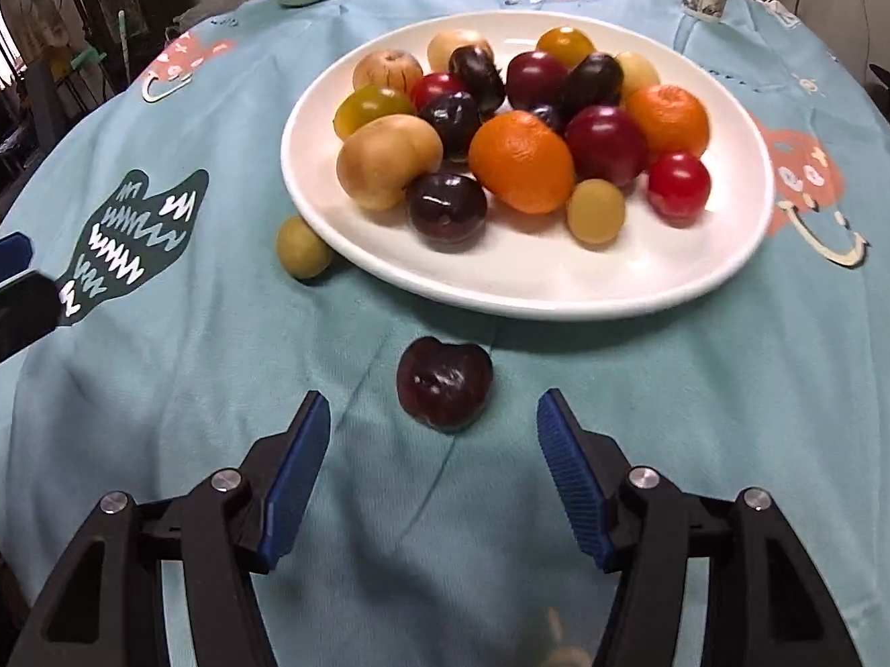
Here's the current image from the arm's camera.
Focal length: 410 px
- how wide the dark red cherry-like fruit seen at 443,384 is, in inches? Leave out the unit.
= 1.2
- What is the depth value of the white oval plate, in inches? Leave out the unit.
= 5.0
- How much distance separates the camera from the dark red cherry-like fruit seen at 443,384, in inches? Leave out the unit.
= 5.0
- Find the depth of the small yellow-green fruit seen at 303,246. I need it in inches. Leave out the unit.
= 6.3
